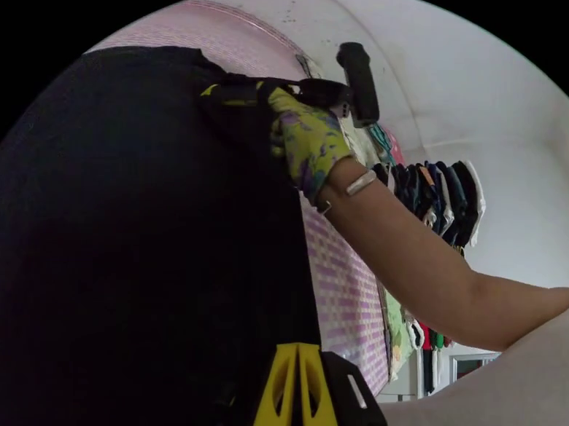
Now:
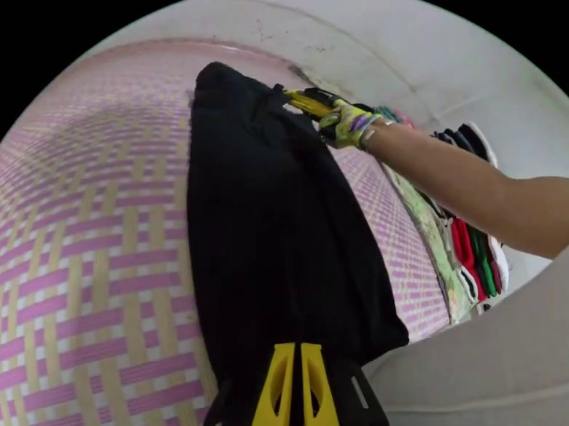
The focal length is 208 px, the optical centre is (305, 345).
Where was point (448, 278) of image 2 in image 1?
[397, 332]
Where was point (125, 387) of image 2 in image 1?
out of view
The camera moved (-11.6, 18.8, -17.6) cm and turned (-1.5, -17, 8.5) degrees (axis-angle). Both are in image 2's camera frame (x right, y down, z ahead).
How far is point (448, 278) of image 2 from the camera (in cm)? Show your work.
Same point in image 1: (397, 332)
Lens distortion: too large to triangulate
Estimated depth ≈ 87.7 cm
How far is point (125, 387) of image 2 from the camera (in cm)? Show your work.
Same point in image 1: out of view, so can't triangulate
Estimated depth ≈ 16.4 cm
